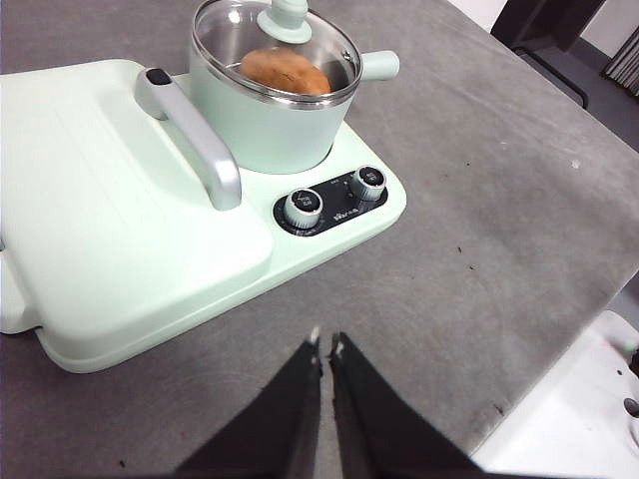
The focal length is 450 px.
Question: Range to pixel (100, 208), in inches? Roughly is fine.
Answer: About 13 inches.

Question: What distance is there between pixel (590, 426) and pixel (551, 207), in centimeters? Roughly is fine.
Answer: 31 centimeters or so.

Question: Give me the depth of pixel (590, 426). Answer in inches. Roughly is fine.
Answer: I'd estimate 17 inches.

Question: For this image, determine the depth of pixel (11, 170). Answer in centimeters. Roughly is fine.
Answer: Maybe 32 centimeters.

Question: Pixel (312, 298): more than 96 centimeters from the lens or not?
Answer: No

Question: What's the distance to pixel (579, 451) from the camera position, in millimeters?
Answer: About 421 millimeters.

